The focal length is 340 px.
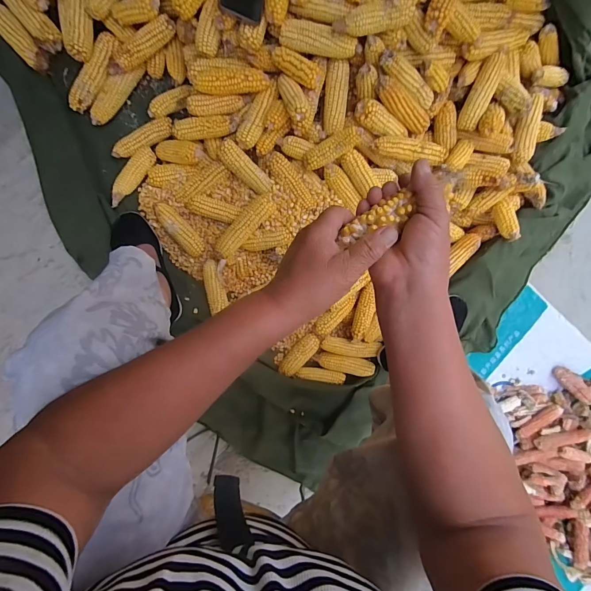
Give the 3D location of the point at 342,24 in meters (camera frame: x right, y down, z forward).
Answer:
(0.083, -0.482, 0.609)

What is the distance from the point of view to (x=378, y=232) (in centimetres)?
30.4

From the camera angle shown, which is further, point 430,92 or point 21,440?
point 430,92

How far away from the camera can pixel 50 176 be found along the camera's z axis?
715 mm

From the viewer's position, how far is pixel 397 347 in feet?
1.029

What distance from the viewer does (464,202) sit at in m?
0.796

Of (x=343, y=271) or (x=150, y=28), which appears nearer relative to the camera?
(x=343, y=271)

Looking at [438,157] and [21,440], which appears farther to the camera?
[438,157]

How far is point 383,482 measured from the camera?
0.378 meters

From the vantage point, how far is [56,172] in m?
0.716

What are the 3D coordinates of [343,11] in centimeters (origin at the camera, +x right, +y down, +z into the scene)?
(8.6, -51.0, 61.5)

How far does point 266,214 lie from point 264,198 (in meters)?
0.032

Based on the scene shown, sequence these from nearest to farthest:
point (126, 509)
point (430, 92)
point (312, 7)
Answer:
1. point (126, 509)
2. point (312, 7)
3. point (430, 92)

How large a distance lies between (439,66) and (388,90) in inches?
5.52

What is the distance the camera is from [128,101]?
74.8cm

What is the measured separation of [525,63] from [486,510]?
931 mm

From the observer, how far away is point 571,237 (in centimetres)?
95.9

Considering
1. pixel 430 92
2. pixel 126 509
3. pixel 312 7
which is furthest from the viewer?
pixel 430 92

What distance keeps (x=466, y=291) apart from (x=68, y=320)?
0.798 metres

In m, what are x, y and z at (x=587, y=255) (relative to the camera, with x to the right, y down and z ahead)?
(0.822, -0.114, 0.967)

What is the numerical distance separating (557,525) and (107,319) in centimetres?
116.8

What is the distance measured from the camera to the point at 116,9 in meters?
0.668

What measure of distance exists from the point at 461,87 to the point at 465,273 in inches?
16.05
